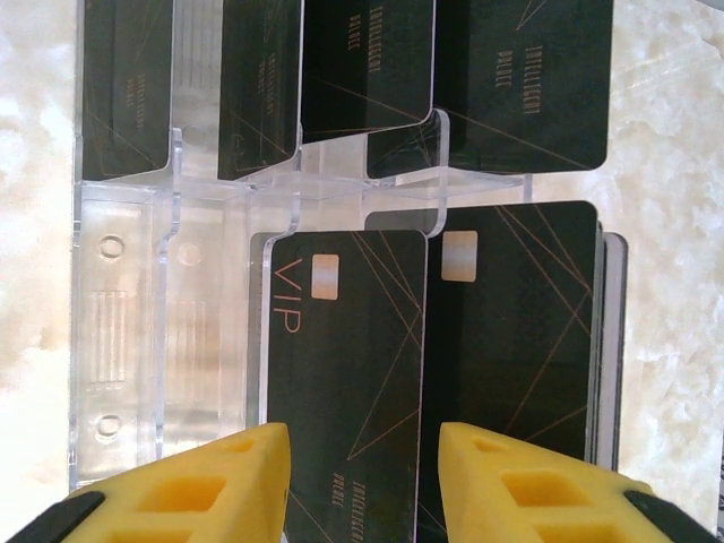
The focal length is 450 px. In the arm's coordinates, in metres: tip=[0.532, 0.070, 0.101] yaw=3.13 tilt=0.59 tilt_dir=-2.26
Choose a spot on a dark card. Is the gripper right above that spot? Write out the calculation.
Dark card: pixel (347, 289)
Going straight down, the gripper lands at: (341, 423)
Gap right in the picture: about 0.002 m
Gap up in the picture: about 0.032 m
Picture right, in the arm's axes = (cos(yaw), sin(yaw)) = (cos(3.13), sin(3.13)) = (-1.000, 0.012)
Picture up, in the arm's axes = (-sin(yaw), cos(yaw)) = (-0.012, -1.000)
Move = gap right * picture right + gap up * picture up = 0.002 * (-1.000, 0.012) + 0.032 * (-0.012, -1.000) = (-0.002, -0.032) m
Target = tip + move = (0.532, 0.070) + (-0.002, -0.032) = (0.530, 0.038) m
Distance to move = sqrt((-0.002)^2 + (-0.032)^2) = 0.032 m
Lined up (within 0.02 m)? 0.032 >= 0.02, so no
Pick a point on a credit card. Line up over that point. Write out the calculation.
Credit card: pixel (368, 48)
Going straight down, the gripper lands at: (341, 423)
Gap right in the picture: about 0.004 m
Gap up in the picture: about 0.087 m
Picture right, in the arm's axes = (cos(yaw), sin(yaw)) = (cos(3.13), sin(3.13)) = (-1.000, 0.012)
Picture up, in the arm's axes = (-sin(yaw), cos(yaw)) = (-0.012, -1.000)
Move = gap right * picture right + gap up * picture up = 0.004 * (-1.000, 0.012) + 0.087 * (-0.012, -1.000) = (-0.005, -0.087) m
Target = tip + move = (0.532, 0.070) + (-0.005, -0.087) = (0.527, -0.017) m
Distance to move = sqrt((-0.005)^2 + (-0.087)^2) = 0.087 m
Already lined up (within 0.02 m)? 0.087 >= 0.02, so no
